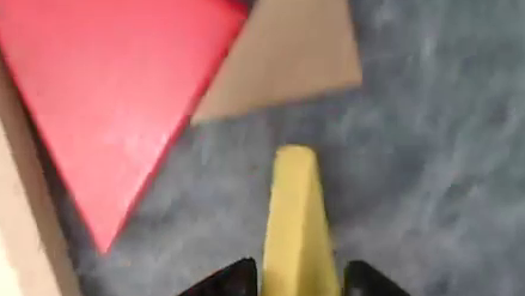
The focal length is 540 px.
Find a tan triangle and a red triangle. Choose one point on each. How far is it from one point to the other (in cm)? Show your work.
Tan triangle: at (286, 48), depth ≈ 10.8 cm
Red triangle: at (96, 61), depth ≈ 10.8 cm
Gap in the image plane ≈ 3.8 cm
Depth gap = 10.8 - 10.8 = 0.0 cm
Total distance = √(gap in the image plane² + depth gap²) = √(3.8² + 0.0²) = 3.8 cm
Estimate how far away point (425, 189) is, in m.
0.13
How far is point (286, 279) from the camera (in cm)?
11.6
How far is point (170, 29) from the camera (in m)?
0.10
